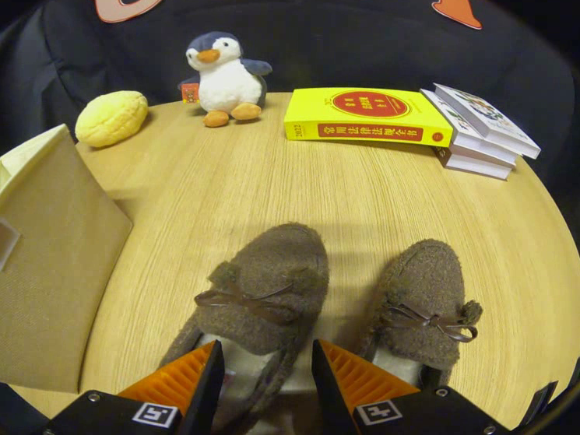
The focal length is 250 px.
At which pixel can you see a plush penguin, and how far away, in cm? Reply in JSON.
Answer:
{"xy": [225, 82], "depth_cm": 39.3}

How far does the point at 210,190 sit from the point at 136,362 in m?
0.259

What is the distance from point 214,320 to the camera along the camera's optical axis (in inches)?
5.70

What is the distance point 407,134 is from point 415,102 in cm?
11.8

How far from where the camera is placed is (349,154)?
1.226 ft

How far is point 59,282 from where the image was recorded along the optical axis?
0.157 metres

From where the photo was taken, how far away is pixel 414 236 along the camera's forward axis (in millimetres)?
274

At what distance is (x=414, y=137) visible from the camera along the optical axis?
35.0cm

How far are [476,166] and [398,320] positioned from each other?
37.2 centimetres

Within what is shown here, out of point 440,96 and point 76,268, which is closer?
point 76,268

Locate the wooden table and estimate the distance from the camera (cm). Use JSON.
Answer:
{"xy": [244, 178], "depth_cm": 34.4}

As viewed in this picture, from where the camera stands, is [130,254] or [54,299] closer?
[54,299]

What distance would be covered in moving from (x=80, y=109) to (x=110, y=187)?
0.686 metres

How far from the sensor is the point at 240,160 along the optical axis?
0.371m

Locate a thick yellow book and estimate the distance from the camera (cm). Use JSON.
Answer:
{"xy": [365, 117], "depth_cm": 35.9}

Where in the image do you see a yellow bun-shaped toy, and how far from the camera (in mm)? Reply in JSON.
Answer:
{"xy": [110, 117], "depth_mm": 387}

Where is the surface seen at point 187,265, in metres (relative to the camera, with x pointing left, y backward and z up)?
(0.111, -0.257, -0.059)

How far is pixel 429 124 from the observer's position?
0.329 metres

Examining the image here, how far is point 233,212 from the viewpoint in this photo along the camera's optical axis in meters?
0.305

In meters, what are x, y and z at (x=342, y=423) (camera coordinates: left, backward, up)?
(-0.021, -0.060, -0.082)

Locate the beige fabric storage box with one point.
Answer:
[27,263]

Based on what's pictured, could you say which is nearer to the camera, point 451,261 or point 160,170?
point 451,261
